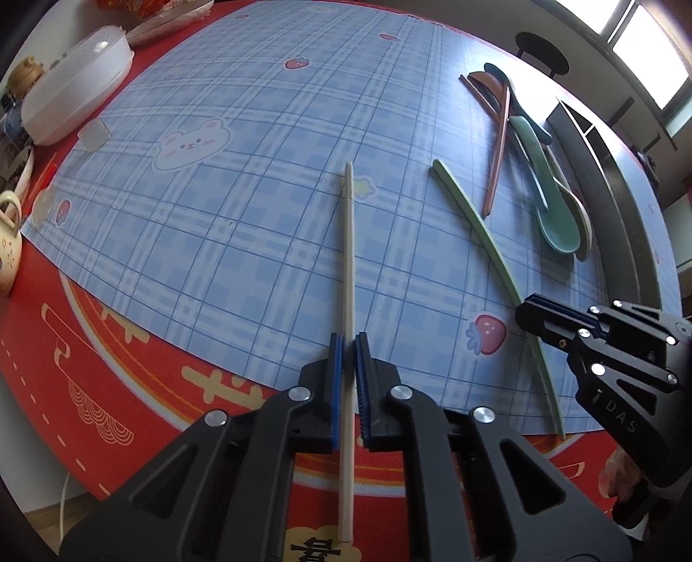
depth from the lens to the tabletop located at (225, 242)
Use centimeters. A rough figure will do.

About 14cm.

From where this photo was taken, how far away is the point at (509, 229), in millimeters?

It's roughly 166mm from the lens.

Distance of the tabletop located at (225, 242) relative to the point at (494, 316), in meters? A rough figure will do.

Roughly 0.17m.

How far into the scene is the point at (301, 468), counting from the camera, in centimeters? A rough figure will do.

That's 11cm.

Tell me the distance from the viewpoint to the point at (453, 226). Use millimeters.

It's 160mm away.

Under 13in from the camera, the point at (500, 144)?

Yes

